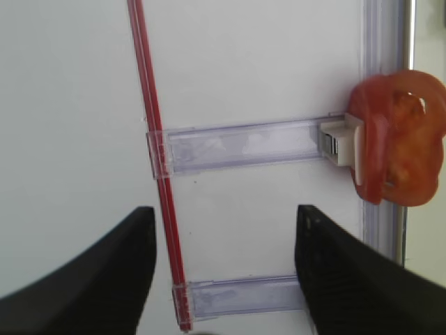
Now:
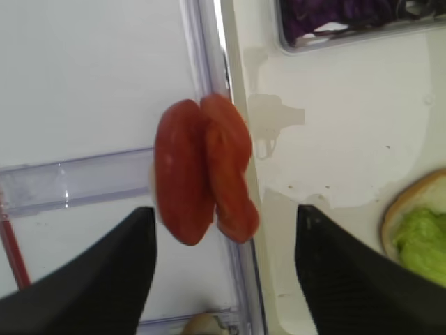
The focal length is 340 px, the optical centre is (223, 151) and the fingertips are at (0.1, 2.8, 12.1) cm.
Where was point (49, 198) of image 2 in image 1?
[210, 160]
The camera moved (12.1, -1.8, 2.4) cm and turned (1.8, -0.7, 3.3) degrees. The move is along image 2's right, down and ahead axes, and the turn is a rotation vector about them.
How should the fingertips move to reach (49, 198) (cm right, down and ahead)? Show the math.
Same point in image 1: (210, 160)
Lens distortion: small
Corrected for the turn = (210, 160) rotated by (-1.8, 0.7, -3.3) degrees = (215, 171)
Shift in x = 215 - 49 = 166 px
Pixels from centre = 215 - 223 = -8 px
Depth = (focal length * move right - pixels from centre * move ahead) / shift = (340 * 12.1 - (-8) * 2.4) / 166 = (4114 - (-19.2)) / 166 = 4133.2 / 166 = 24.9 cm
Right of the camera = (x - centre x) * depth / focal length = (49 - 223) * 24.9 / 340 = -12.7 cm
Down from the camera = (y - centre y) * depth / focal length = (198 - 151) * 24.9 / 340 = 3.4 cm
Offset = (right, down, depth) - fingertips = (-12.7, 3.4, 24.9) - (0.1, 2.8, 12.1) = (-12.8, 0.6, 12.8) cm
Between the fingers? no
